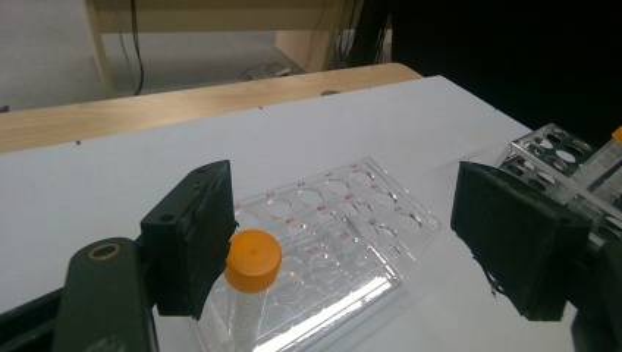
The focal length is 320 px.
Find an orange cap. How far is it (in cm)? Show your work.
Position in the image: (253, 260)
Endpoints: (246, 292), (260, 231)
Span in the image = sqrt((260 - 246)**2 + (292 - 231)**2) = 63 px
Real span ~ 2.2 cm
Depth = focal length * real span / span in the image = 320 * 2.2 / 63 = 11.2 cm
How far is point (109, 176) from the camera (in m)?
0.28
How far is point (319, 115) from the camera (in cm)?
42.5
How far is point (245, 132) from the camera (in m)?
0.37
